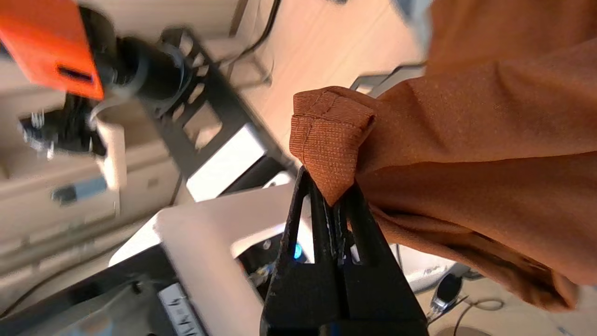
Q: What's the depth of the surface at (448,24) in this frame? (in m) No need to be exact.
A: 0.28 m
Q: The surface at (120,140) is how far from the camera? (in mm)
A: 1020 mm
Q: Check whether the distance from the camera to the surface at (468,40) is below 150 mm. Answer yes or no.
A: no
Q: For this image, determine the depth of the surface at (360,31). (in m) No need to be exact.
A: 1.06 m
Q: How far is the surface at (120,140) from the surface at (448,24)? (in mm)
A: 1059 mm
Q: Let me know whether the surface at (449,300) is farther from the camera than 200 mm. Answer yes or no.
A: yes
